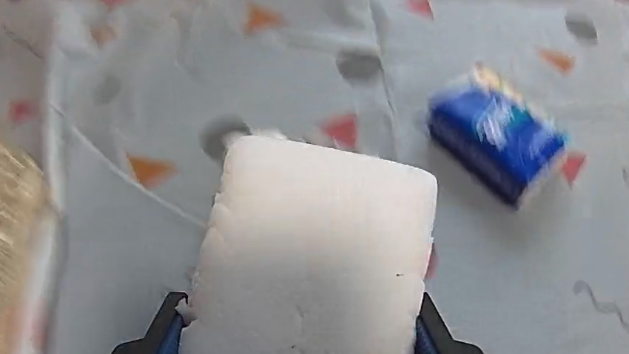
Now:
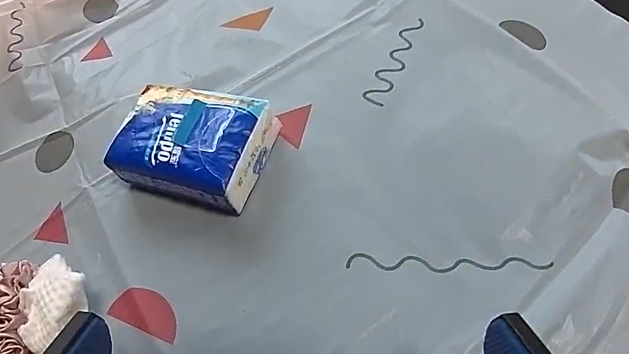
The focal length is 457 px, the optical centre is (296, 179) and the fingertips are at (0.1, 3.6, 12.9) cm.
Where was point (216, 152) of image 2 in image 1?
[532, 156]
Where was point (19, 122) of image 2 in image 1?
[326, 20]
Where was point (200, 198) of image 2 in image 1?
[498, 181]
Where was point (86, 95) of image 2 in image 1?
[400, 36]
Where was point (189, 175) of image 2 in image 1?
[506, 163]
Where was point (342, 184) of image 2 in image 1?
[590, 229]
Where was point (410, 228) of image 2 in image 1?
[621, 288]
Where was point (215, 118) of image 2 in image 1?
[537, 129]
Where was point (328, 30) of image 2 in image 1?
[612, 103]
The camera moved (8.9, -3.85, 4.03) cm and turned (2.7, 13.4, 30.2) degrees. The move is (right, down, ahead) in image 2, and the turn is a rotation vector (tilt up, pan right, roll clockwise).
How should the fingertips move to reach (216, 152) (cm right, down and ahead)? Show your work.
Same point in image 1: (532, 156)
Lens distortion: too large to triangulate
Depth by eye ≈ 20.5 cm
Right of the camera = (x - centre x) · depth / focal length = (216 - 296) · 20.5 / 457 = -3.6 cm
Down from the camera = (y - centre y) · depth / focal length = (152 - 179) · 20.5 / 457 = -1.2 cm
From the fingertips = (right, down, depth) - fingertips = (-3.6, -1.2, 20.5) - (0.1, 3.6, 12.9) = (-3.7, -4.8, 7.6) cm
Between the fingers? no
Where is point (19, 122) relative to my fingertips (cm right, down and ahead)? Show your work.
Same point in image 1: (326, 20)
Lens distortion: too large to triangulate
Depth by eye ≈ 28.1 cm
Right of the camera ≈ -19.8 cm
Down from the camera ≈ -4.0 cm
From the fingertips = (right, down, depth) - fingertips = (-19.8, -4.0, 28.1) - (0.1, 3.6, 12.9) = (-19.9, -7.6, 15.2) cm
Between the fingers? no
